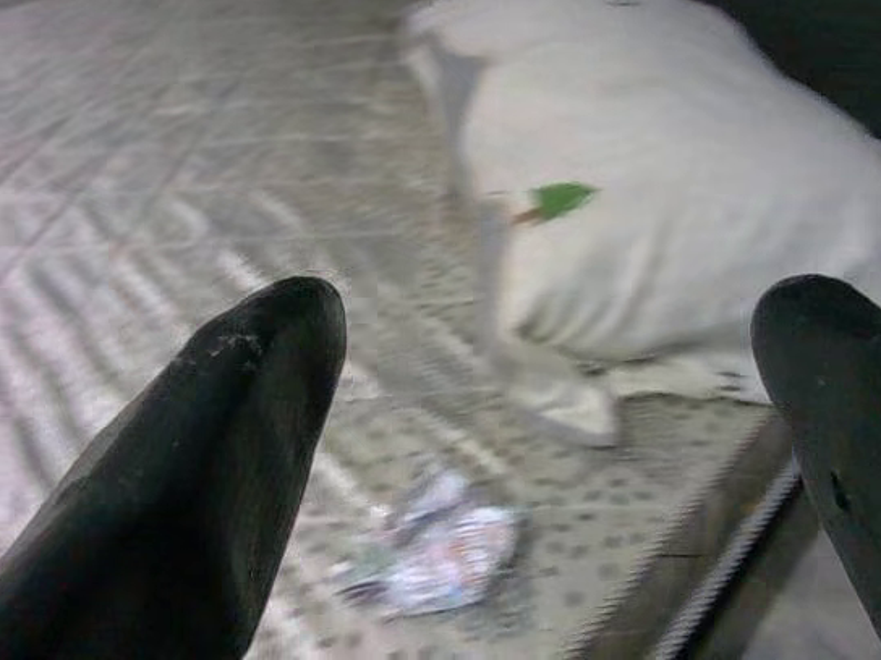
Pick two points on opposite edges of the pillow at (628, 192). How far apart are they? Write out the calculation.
Actual span ≈ 30.6 cm
Endpoints: (483, 228), (869, 135)
Span in pixels = sqrt((869 - 483)^2 + (228 - 135)^2) = 397 px
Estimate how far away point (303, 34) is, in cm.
96.4
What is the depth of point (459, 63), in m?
0.64
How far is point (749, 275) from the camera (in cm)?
43.9
